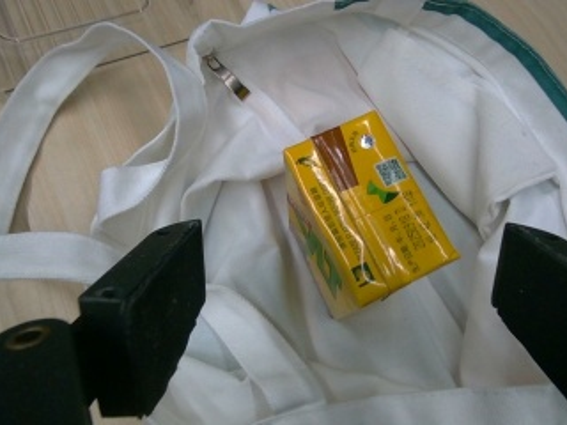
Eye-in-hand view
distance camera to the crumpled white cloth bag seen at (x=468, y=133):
23.3 centimeters
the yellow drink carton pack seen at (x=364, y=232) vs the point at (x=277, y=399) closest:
the yellow drink carton pack seen at (x=364, y=232)
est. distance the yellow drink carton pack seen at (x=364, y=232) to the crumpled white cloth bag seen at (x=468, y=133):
14.7 centimeters
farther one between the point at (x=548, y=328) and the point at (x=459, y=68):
the point at (x=459, y=68)
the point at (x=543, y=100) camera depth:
21.5 centimeters
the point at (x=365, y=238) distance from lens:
13.0 centimeters
